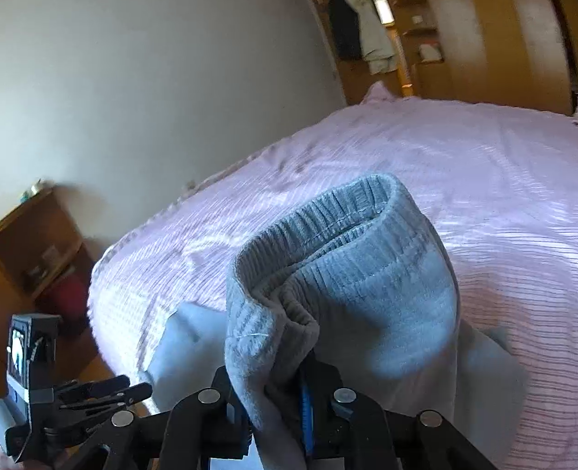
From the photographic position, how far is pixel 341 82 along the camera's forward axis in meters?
3.107

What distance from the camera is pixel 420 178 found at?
46.5cm

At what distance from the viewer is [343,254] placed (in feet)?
0.369

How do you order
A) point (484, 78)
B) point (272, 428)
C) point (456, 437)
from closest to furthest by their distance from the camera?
point (456, 437) → point (272, 428) → point (484, 78)

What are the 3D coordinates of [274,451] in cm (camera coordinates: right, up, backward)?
(-0.4, -7.2, -7.4)

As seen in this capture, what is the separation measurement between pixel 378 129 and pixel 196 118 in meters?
1.439

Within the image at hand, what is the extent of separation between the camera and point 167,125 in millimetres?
1670

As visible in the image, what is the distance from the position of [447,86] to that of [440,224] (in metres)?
2.555

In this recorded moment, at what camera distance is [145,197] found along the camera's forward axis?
162.3 cm

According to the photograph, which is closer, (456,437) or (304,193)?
(456,437)

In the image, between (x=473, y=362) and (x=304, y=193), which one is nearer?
(x=473, y=362)

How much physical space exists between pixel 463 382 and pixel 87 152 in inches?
71.73

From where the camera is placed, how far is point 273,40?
2.283 meters

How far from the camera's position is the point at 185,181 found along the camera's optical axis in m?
1.838

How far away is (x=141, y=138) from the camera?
1547 millimetres

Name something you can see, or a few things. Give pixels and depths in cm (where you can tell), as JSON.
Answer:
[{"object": "grey fleece pants", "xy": [346, 282], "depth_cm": 11.4}, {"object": "bed", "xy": [529, 200]}]

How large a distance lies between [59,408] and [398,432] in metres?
0.246

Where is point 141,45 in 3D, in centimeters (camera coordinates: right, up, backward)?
(-94.8, 131.6, -139.5)
